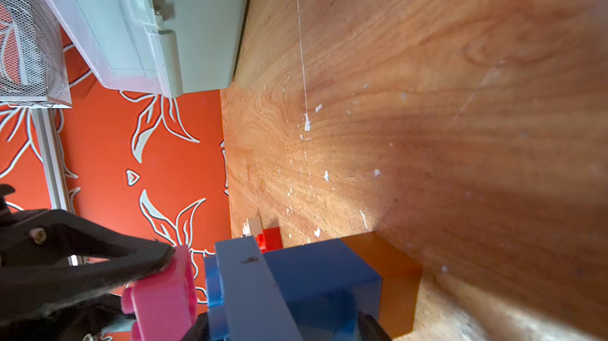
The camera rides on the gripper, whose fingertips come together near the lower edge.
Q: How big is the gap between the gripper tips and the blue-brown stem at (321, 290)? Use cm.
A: 2 centimeters
